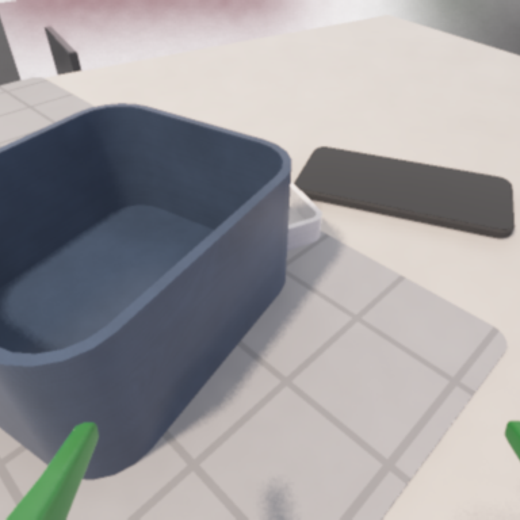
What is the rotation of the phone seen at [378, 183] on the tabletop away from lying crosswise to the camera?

21°

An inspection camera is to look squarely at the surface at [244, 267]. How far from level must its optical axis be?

0°

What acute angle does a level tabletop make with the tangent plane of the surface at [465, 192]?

0°

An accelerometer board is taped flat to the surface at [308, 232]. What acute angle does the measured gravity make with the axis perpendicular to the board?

90°

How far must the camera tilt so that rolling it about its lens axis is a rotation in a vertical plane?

41°

